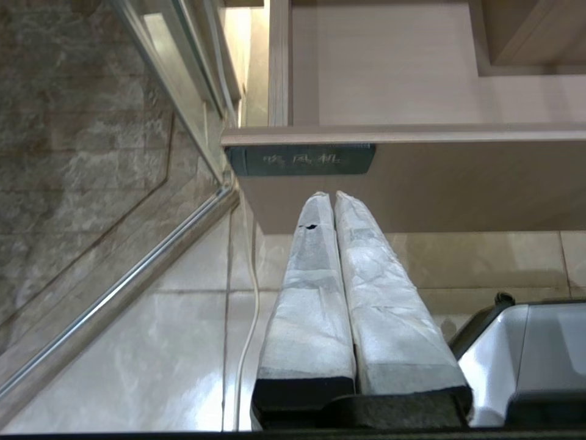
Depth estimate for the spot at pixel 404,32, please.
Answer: Depth: 40.4 centimetres.
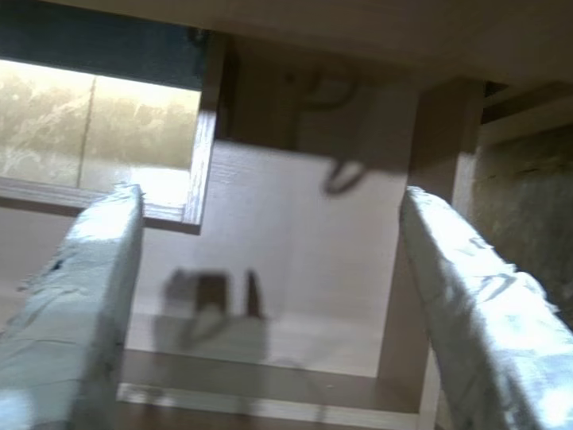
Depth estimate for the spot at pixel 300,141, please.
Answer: Depth: 56.4 centimetres.
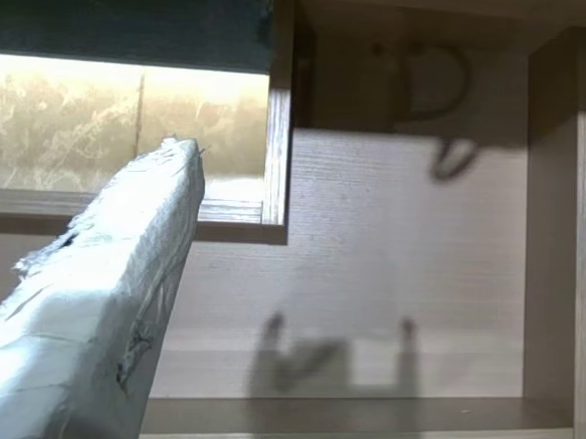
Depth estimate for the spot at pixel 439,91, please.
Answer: Depth: 58.5 centimetres.
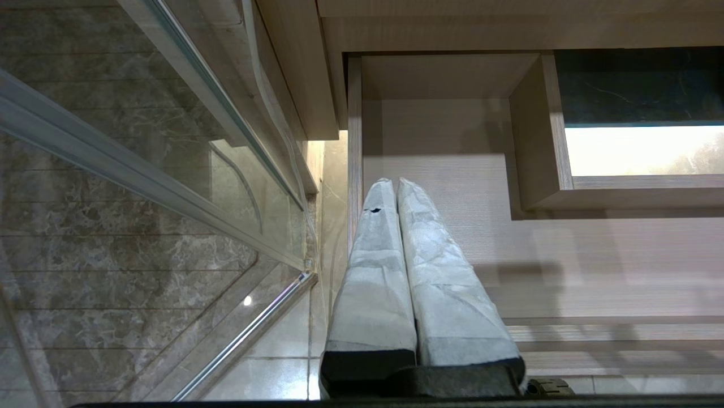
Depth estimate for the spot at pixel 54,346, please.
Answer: Depth: 58.6 centimetres.
